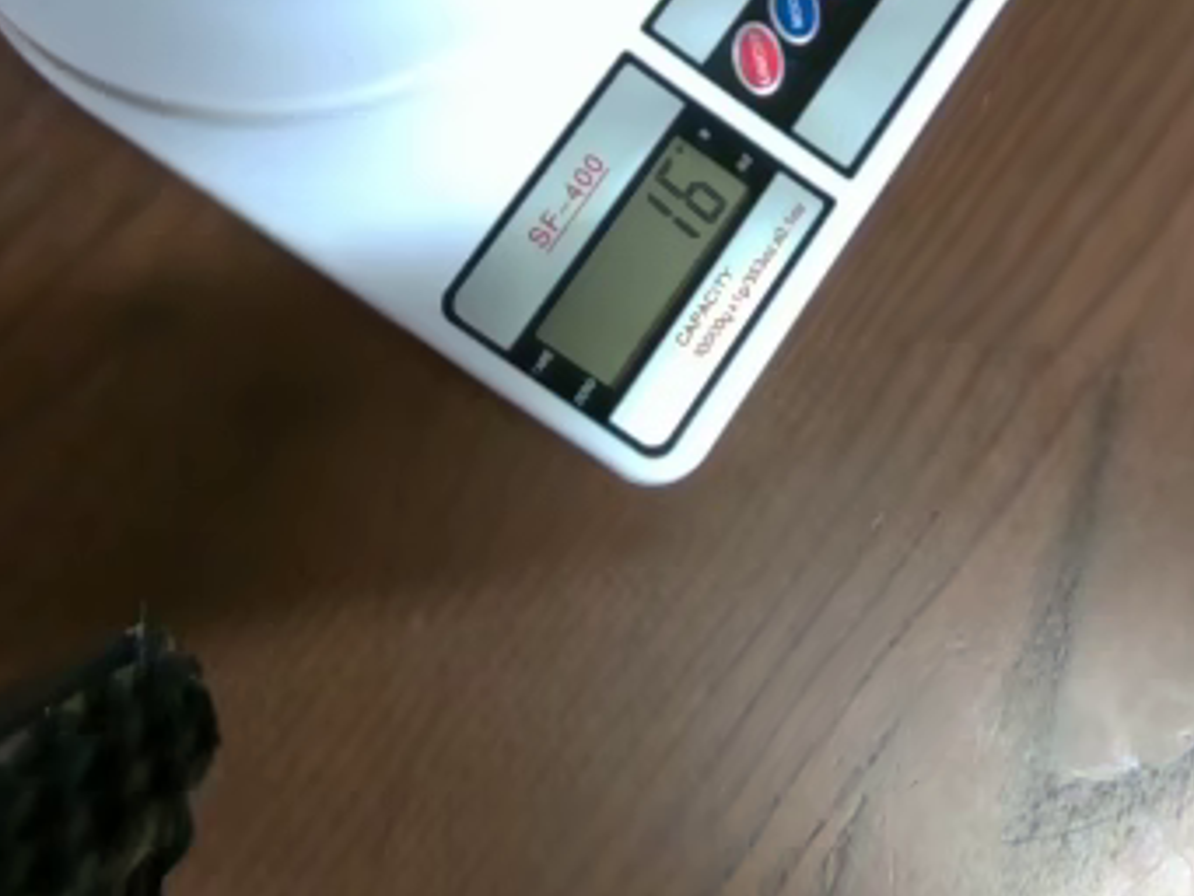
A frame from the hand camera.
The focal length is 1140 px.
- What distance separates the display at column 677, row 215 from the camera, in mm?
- Estimated at 240 mm.
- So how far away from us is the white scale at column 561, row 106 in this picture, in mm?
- About 238 mm from the camera.
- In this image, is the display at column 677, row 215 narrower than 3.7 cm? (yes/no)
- Yes
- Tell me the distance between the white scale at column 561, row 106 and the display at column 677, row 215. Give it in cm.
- Estimated: 3 cm.
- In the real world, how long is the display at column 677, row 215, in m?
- Around 0.05 m long.
